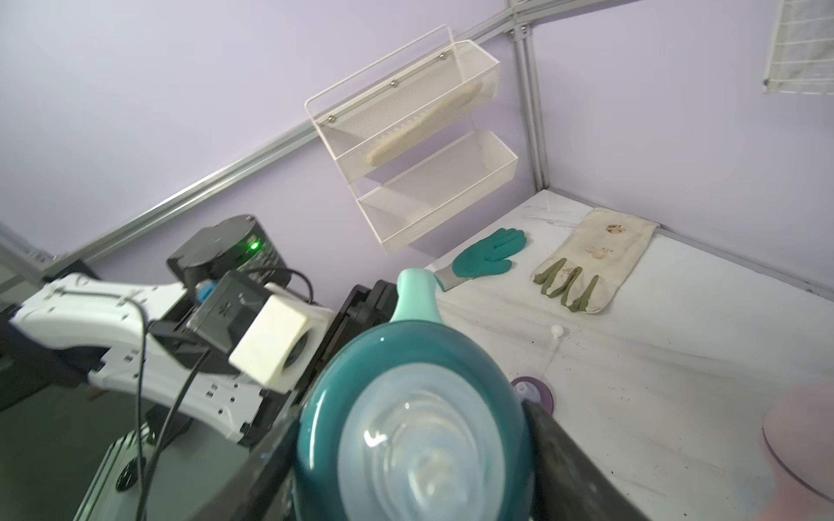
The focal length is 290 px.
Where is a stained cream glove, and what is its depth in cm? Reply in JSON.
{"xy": [583, 274], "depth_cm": 54.7}
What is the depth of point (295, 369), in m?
0.13
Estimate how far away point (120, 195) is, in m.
0.52
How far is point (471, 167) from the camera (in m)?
0.71
